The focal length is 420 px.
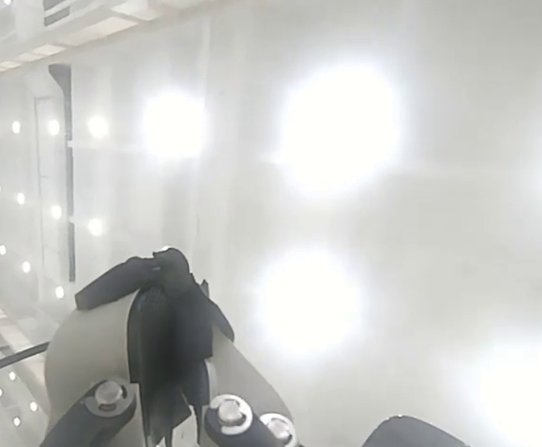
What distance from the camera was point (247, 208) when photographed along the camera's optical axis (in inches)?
183.87

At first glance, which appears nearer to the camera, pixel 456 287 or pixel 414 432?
pixel 414 432

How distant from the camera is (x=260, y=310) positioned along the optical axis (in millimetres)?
4576

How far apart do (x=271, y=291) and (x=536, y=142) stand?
2371mm

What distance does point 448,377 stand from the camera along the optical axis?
3748mm

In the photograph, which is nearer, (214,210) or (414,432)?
(414,432)

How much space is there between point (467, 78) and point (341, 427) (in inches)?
123.90

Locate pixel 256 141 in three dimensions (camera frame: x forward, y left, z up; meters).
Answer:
(4.636, 0.209, 0.781)

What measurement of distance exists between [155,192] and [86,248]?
1607mm

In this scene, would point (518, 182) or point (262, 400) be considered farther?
point (518, 182)

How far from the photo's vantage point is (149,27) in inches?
214.98

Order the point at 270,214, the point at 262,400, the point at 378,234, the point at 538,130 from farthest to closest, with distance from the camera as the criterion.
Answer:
1. the point at 270,214
2. the point at 378,234
3. the point at 538,130
4. the point at 262,400

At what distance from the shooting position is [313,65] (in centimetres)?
440.1

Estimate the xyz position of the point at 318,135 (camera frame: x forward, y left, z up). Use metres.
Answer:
(4.319, -0.366, 0.751)

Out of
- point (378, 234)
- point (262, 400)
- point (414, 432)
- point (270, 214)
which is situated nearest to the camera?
point (262, 400)

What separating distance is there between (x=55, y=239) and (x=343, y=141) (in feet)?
15.044

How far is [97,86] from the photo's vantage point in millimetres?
5858

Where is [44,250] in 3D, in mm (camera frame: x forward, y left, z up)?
(6374, 3731, -417)

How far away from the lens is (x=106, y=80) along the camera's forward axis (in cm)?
577.5

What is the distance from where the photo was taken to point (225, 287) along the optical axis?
4799 mm

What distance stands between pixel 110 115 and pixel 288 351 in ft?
12.716

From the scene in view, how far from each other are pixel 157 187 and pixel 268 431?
544.3cm

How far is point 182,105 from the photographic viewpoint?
5140 mm
